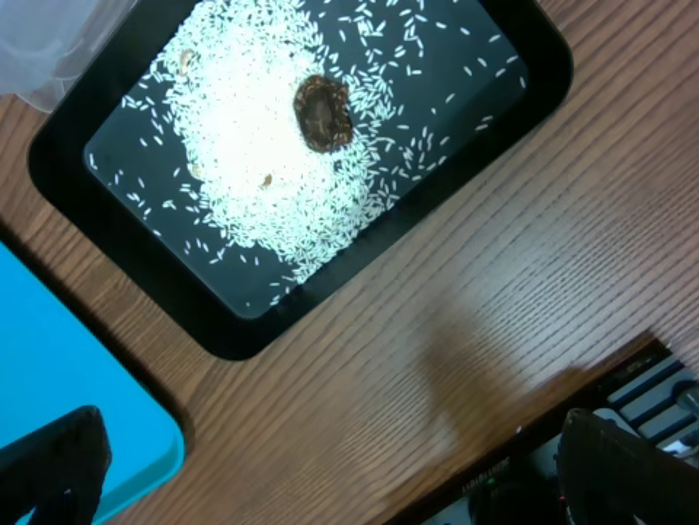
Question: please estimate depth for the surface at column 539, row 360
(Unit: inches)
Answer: 13.5 in

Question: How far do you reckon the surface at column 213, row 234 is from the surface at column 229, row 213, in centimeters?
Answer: 2.0 cm

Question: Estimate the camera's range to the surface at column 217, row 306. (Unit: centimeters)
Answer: 33.8 cm

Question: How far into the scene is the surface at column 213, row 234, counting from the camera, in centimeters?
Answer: 32.2 cm

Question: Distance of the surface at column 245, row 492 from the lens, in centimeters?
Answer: 40.6 cm

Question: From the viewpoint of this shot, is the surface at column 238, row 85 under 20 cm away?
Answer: Nope

